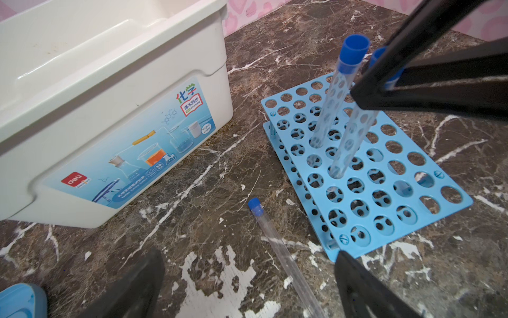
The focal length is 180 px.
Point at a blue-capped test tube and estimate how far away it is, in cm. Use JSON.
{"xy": [357, 43], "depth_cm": 11.6}
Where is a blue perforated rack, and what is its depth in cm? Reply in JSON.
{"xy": [394, 193], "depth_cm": 17.0}
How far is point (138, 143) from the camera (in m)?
0.21
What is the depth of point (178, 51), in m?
0.18
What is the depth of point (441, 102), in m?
0.08
